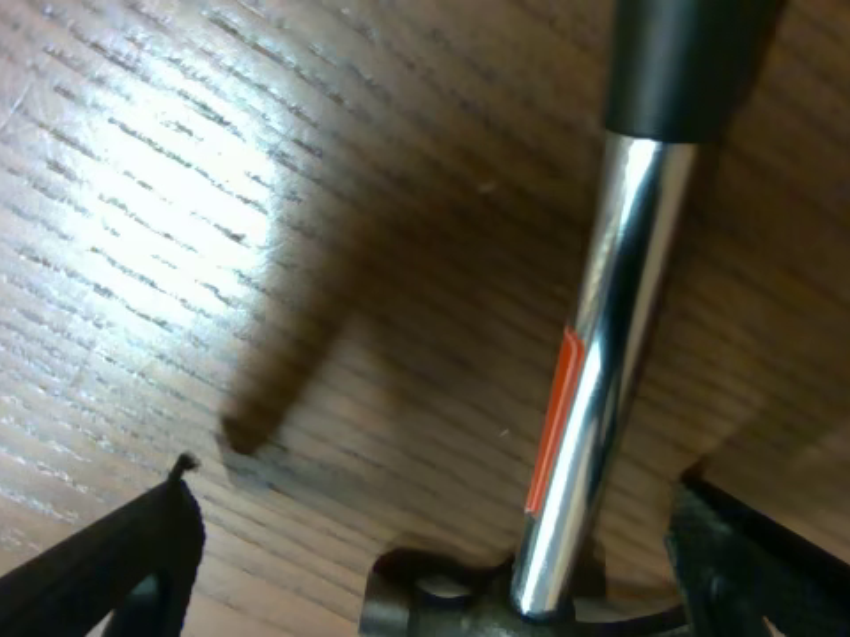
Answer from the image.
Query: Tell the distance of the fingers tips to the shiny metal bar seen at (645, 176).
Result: Looks like 6.4 centimetres.
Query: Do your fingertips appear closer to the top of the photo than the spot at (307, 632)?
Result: Yes.
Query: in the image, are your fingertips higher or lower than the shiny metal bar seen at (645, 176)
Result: In the image, the fingertips appear lower than the shiny metal bar seen at (645, 176).
